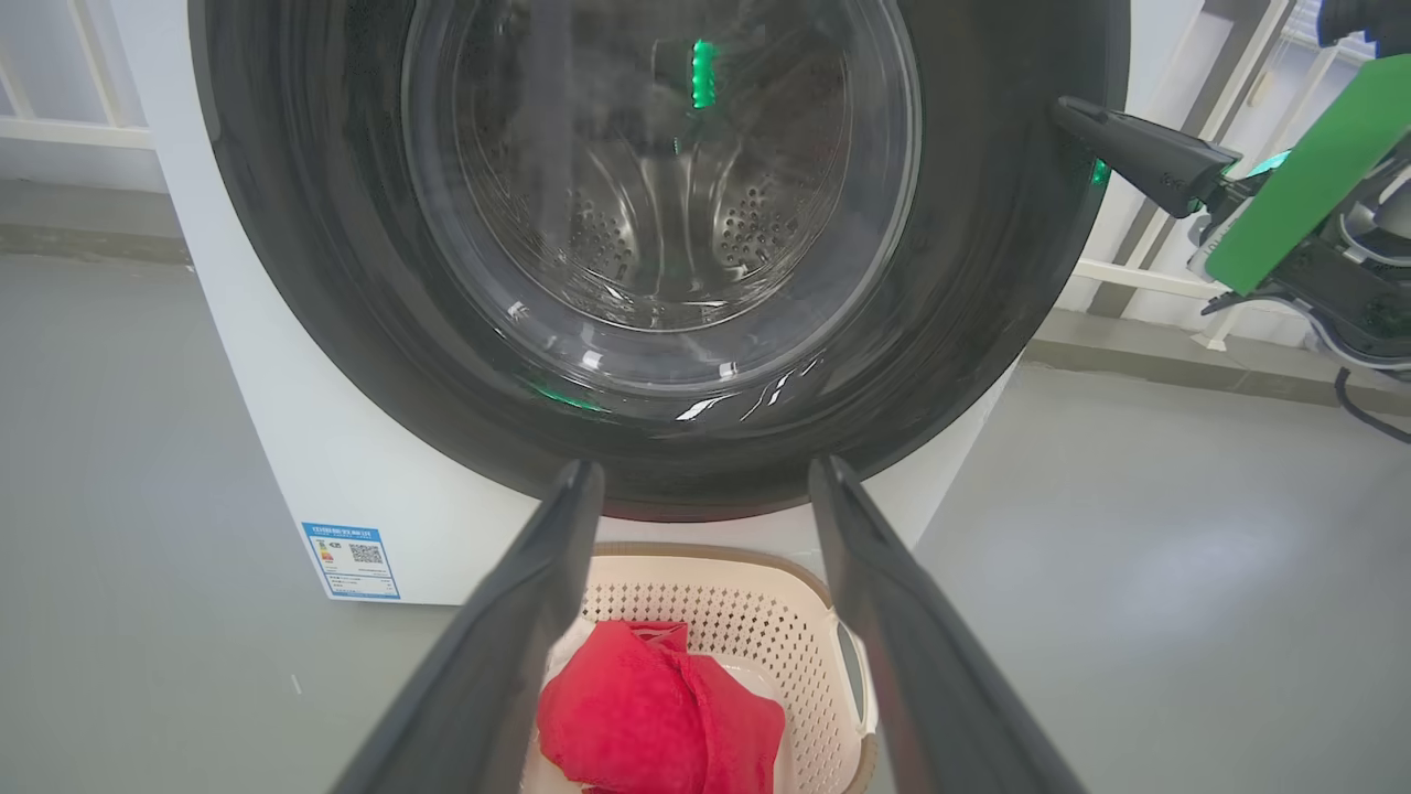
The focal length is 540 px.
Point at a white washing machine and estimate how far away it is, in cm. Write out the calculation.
Position in the image: (664, 238)
Edges: (209, 302), (1052, 302)
Size in the image = 1052 - 209 = 843 px
Physical size: about 57.5 cm
Depth = focal length * physical size / size in the image = 540 * 57.5 / 843 = 36.8 cm
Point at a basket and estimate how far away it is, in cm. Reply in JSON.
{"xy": [752, 602], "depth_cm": 55.9}
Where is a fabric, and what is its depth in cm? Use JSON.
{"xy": [654, 726], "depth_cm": 42.2}
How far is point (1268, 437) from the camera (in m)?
1.283
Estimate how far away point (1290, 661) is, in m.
0.721
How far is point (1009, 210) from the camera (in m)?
0.322
